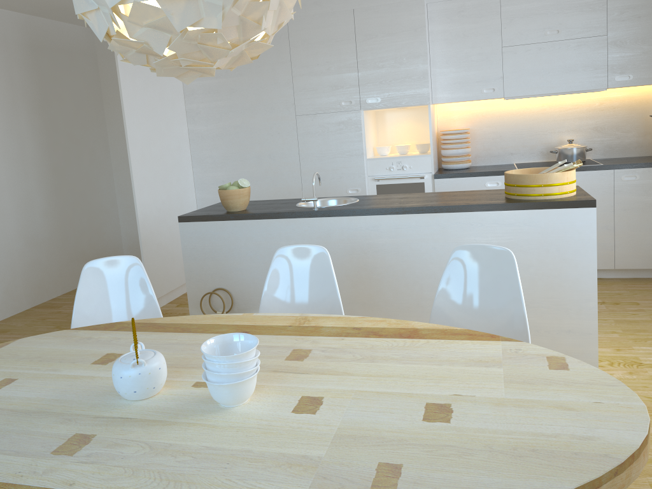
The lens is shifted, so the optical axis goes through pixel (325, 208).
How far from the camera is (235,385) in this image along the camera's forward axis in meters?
1.43

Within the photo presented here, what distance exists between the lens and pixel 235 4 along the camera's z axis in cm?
132

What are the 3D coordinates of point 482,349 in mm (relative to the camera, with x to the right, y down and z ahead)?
(472, 422, 1696)

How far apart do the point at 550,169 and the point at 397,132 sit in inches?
102

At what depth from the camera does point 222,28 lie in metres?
1.36

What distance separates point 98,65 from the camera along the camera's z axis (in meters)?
6.25

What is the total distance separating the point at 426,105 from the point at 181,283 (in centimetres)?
273

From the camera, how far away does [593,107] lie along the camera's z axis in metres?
4.96

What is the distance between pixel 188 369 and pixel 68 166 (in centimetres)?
468

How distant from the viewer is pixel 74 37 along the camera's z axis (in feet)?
19.4

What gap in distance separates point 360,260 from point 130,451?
81.9 inches

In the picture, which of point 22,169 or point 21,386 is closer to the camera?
point 21,386

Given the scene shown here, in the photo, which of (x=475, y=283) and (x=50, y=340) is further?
(x=475, y=283)

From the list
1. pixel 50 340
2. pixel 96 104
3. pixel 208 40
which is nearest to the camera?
pixel 208 40

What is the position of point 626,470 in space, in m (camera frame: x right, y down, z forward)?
(0.60, 0.52, 1.12)

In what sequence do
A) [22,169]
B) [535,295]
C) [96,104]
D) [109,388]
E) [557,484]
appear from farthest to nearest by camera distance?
[96,104]
[22,169]
[535,295]
[109,388]
[557,484]

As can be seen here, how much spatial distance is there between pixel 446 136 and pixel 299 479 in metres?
4.27

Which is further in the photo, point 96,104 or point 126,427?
point 96,104

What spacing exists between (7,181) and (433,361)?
4.67 m

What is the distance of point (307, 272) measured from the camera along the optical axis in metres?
2.58

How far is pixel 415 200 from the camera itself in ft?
11.1

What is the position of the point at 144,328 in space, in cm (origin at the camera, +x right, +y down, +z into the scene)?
(-69, 45, 214)

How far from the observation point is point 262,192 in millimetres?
5304
